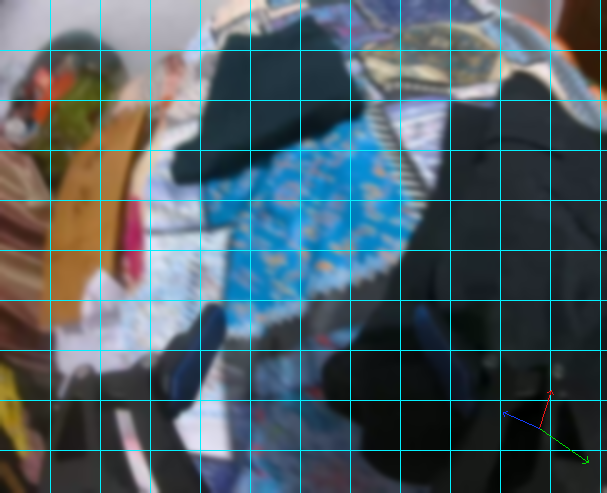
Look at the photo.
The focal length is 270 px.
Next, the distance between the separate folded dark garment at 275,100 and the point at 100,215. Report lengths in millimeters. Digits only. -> 384
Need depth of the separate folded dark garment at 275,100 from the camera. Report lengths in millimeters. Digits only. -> 281
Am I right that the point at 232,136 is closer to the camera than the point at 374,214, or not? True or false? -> False.
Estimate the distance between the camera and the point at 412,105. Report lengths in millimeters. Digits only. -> 197
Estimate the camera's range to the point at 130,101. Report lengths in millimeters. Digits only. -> 602
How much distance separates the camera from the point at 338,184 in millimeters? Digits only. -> 203
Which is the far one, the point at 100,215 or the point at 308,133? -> point at 100,215
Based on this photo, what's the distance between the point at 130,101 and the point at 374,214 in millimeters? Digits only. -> 847
